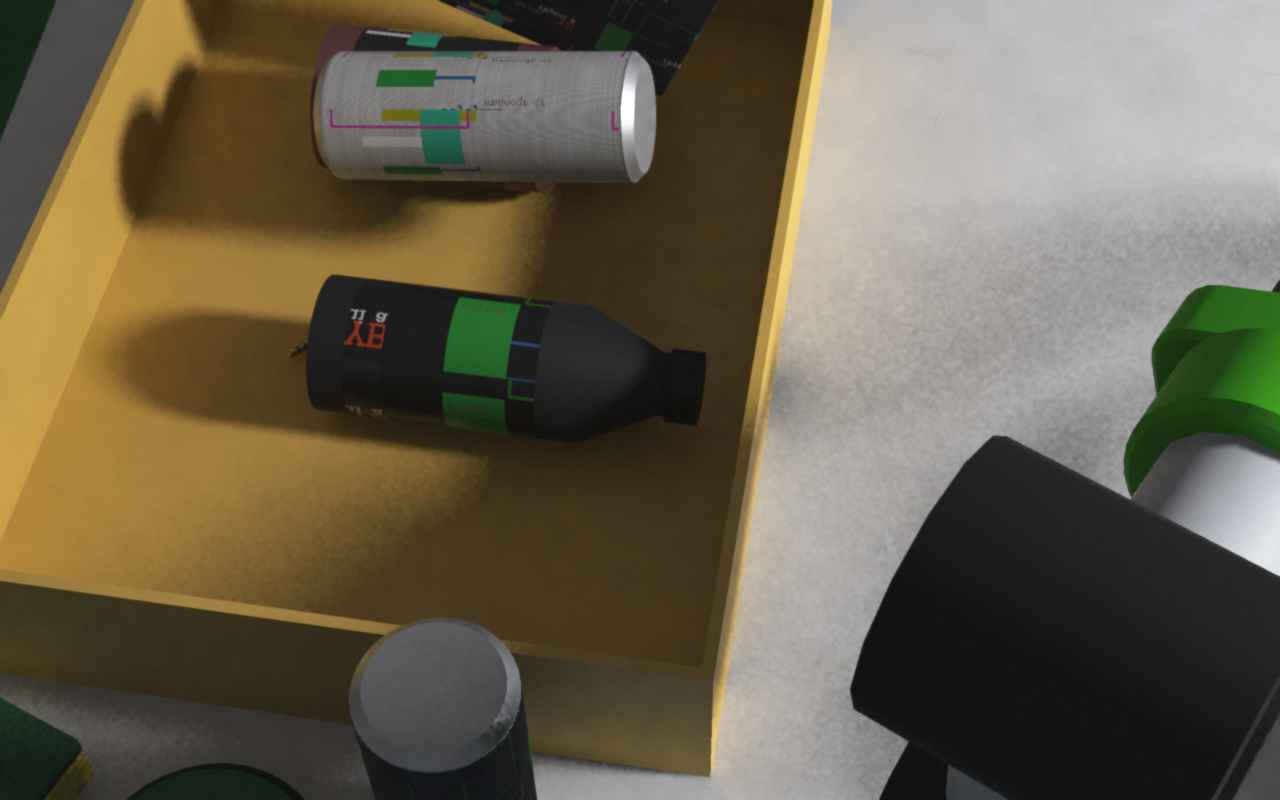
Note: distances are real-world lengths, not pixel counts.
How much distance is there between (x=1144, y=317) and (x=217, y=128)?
43.1 cm

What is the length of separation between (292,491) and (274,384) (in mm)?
56

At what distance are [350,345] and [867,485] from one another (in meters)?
0.216

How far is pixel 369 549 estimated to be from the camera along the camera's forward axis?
79.2 cm

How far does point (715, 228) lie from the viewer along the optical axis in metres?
0.888

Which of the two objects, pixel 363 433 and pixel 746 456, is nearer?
pixel 746 456

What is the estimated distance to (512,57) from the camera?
0.806 m

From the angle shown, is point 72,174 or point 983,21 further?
point 983,21

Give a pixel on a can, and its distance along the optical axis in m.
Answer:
(486,116), 0.796 m

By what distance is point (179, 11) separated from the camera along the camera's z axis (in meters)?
0.919

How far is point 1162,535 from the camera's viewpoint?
41.7cm

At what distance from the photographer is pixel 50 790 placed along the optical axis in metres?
0.712

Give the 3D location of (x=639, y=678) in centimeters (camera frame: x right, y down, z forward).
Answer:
(0.0, 9.5, 68.1)

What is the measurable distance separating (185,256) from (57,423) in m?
0.099

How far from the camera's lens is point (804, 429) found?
826 millimetres

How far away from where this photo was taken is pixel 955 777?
494 millimetres

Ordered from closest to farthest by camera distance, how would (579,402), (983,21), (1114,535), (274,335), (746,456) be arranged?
(1114,535), (746,456), (579,402), (274,335), (983,21)

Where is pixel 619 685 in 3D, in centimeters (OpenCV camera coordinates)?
(-0.7, 9.9, 68.8)
